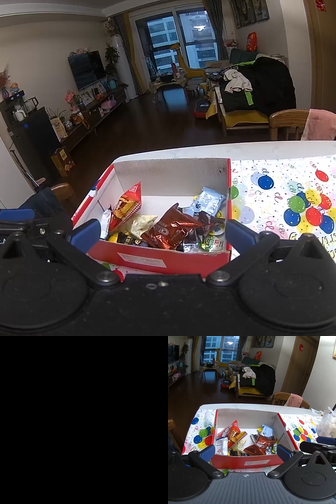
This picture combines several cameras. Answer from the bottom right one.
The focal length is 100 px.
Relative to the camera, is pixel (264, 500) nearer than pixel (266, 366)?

yes

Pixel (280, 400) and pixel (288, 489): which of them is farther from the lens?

pixel (280, 400)

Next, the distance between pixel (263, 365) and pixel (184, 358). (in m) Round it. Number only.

3.6

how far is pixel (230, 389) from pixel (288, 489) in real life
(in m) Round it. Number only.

2.7

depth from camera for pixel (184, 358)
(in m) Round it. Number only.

2.8

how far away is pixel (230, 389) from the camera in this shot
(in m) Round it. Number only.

2.5

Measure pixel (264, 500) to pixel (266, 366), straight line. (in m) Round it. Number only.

2.2

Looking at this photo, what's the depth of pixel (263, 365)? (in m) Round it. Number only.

1.8

